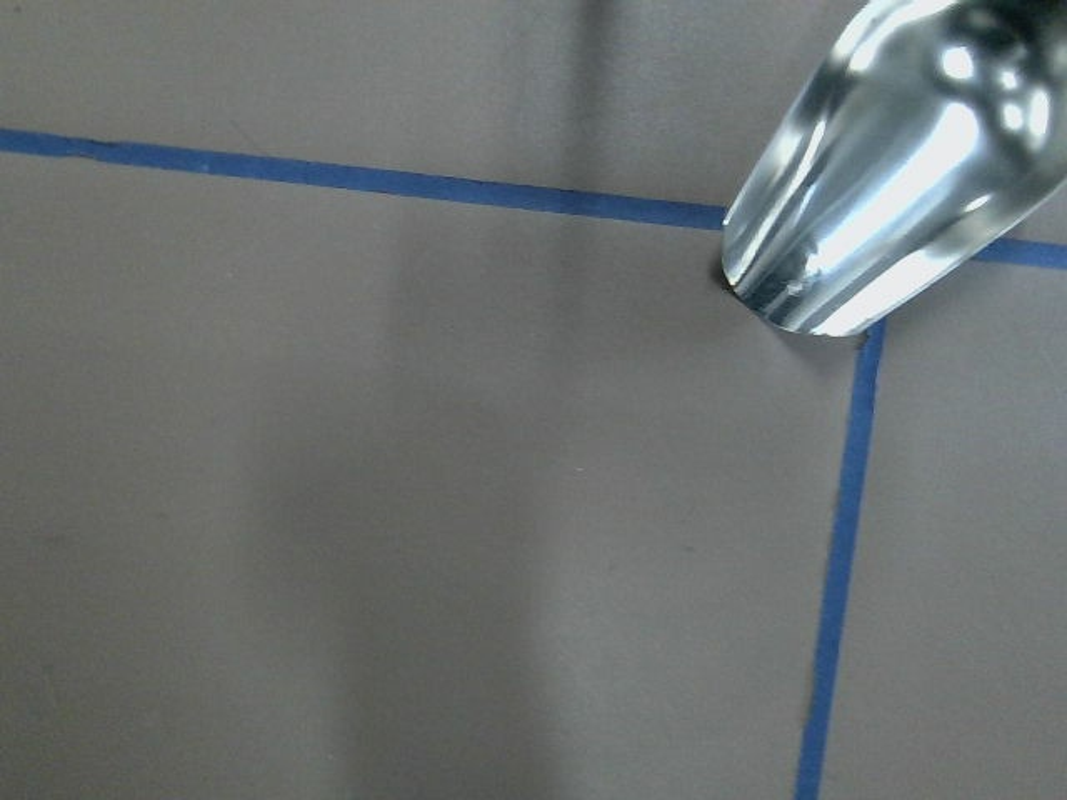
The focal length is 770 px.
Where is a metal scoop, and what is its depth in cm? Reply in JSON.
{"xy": [921, 142], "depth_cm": 29.1}
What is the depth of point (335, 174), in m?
0.329
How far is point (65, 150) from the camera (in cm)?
33.5
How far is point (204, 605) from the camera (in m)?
0.336
